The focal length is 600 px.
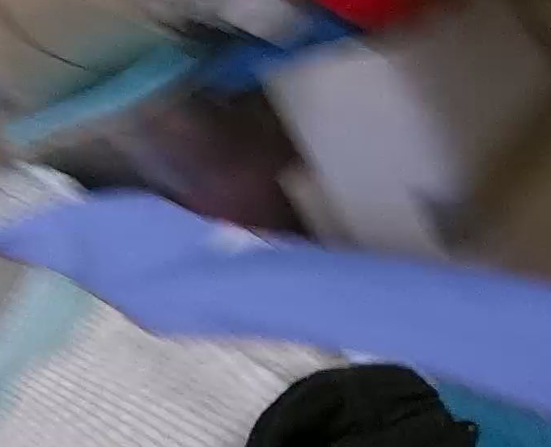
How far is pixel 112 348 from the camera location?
354 mm

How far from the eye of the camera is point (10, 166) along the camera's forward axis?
2.206 ft

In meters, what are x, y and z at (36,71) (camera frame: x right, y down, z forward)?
(-0.277, -0.188, 0.664)

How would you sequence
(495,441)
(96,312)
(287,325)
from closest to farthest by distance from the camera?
(495,441) → (287,325) → (96,312)

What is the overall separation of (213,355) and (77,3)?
42.7 cm

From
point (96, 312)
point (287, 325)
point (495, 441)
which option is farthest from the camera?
point (96, 312)

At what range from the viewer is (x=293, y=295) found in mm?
288

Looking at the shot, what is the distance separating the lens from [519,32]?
428 millimetres

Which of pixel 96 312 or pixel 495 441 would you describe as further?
pixel 96 312

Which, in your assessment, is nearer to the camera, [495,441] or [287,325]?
[495,441]

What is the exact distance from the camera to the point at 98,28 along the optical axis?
0.56m

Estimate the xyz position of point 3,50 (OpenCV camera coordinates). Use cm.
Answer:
(-33.0, -22.6, 68.1)

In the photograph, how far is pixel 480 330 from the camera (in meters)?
0.22

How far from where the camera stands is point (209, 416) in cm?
24.7

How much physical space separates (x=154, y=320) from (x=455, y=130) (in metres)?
0.23

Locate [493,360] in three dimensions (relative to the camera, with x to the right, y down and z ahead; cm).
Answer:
(7.9, 4.8, 20.6)

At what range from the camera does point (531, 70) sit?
43.6 cm

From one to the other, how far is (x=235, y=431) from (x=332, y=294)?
78mm

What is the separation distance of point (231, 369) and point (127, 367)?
0.09 m

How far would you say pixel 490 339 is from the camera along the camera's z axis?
21.4 centimetres

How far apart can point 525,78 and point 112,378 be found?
1.193 ft

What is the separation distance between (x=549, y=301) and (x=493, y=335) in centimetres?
2.6
